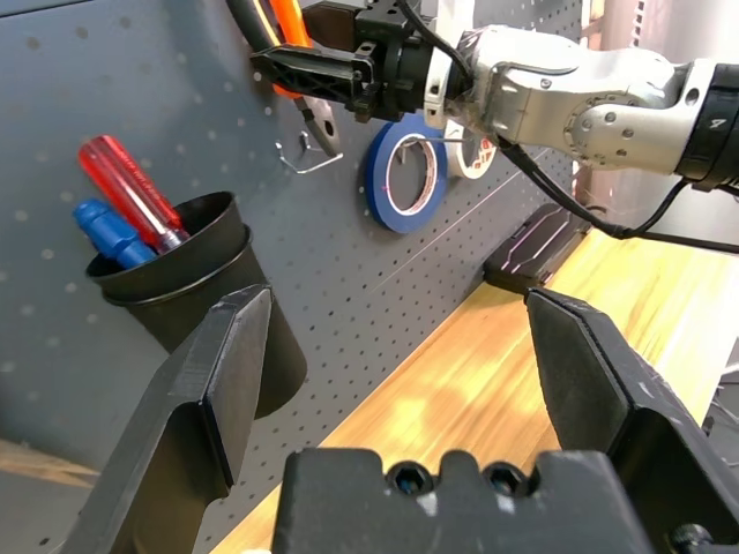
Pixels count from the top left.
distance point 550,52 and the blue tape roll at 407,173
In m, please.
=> ~0.230 m
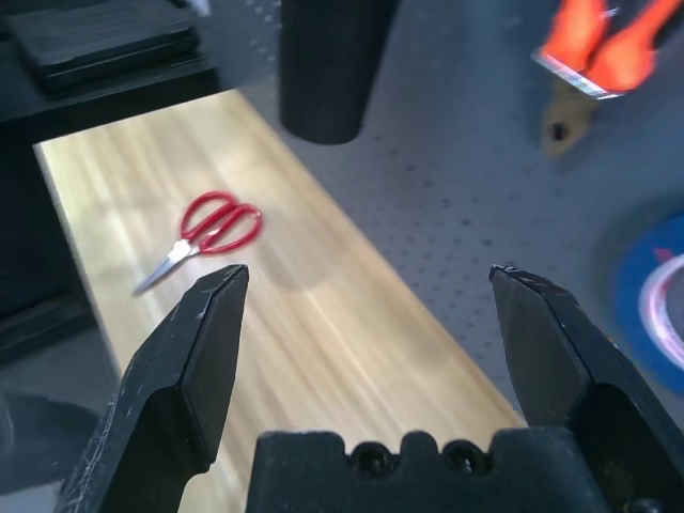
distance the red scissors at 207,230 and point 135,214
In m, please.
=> ~0.089 m
